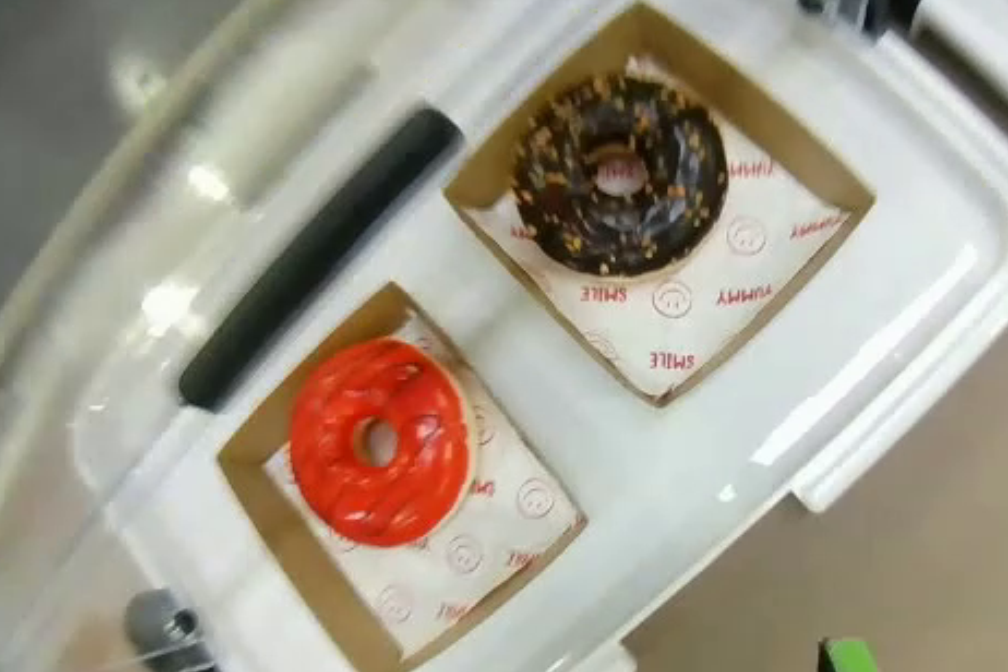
Is pulling the dark sprinkled donut seen at (598, 234) to the left in the photo a way to move it away from the red-glazed donut seen at (385, 507)?
no

If someone named the wrong side of the black handle for the dark sprinkled donut seen at (598, 234) from the camera's view, which side would the error say: left or right?
left

For an observer way out past the black handle and the dark sprinkled donut seen at (598, 234), facing the camera, which would be the background object, the dark sprinkled donut seen at (598, 234) or the black handle?
the black handle

If pixel size alone were used to judge real size, would that method overestimate or underestimate the black handle relative to the red-glazed donut seen at (385, 507)?
overestimate

